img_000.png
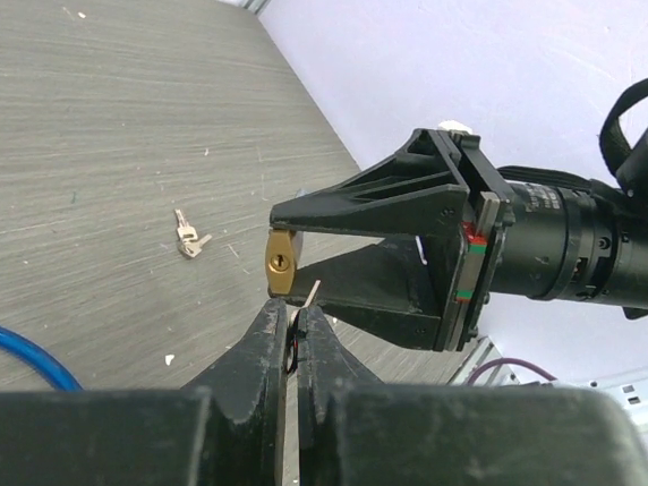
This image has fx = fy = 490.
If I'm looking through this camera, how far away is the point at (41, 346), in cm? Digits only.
32.4
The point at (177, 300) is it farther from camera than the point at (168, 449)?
yes
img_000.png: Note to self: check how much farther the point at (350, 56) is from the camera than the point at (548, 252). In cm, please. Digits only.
60.2
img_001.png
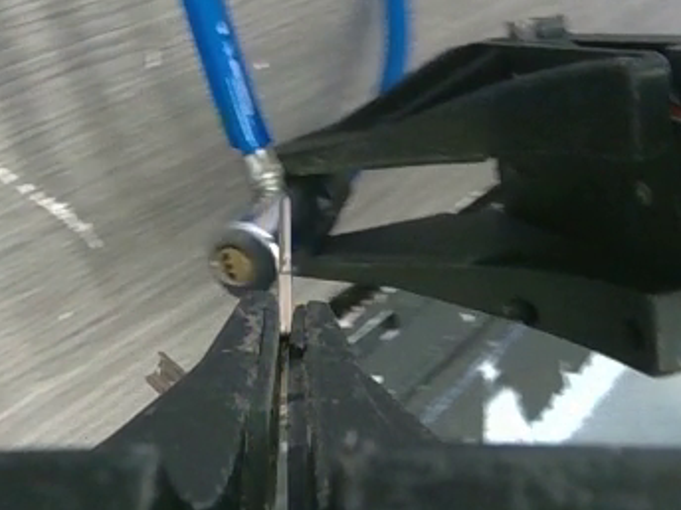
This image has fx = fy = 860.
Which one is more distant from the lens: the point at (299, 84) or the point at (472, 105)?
point at (299, 84)
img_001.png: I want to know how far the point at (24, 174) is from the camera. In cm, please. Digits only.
26.7
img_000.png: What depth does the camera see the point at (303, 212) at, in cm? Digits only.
20.3
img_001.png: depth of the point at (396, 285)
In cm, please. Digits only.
24.6
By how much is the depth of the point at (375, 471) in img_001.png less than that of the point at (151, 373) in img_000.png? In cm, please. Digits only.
33.6
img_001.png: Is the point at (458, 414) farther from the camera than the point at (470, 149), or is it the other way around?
point at (458, 414)
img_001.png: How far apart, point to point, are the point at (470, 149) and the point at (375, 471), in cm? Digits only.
19.5
